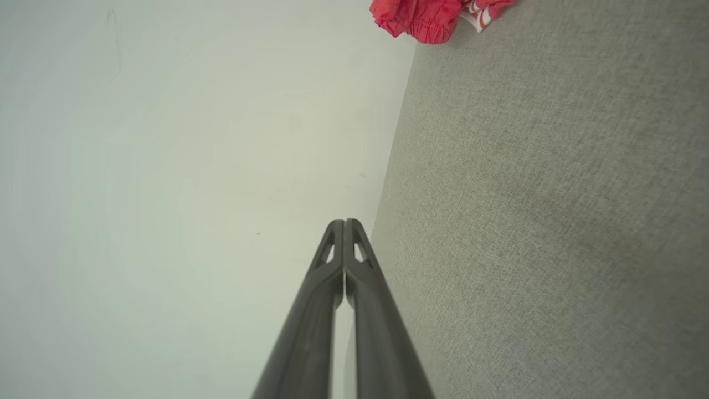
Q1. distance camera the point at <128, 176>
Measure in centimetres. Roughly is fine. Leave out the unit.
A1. 54

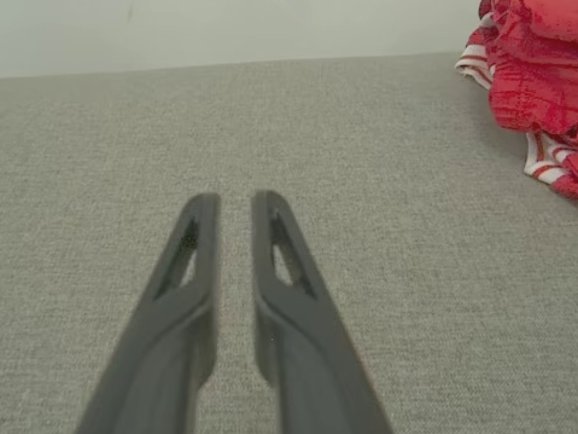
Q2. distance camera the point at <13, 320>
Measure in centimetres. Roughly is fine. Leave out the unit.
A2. 23

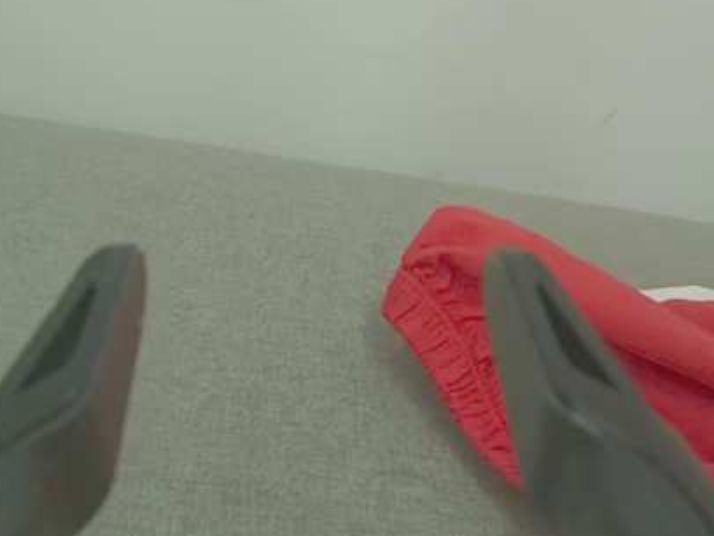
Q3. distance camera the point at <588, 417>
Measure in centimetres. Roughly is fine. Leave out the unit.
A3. 8

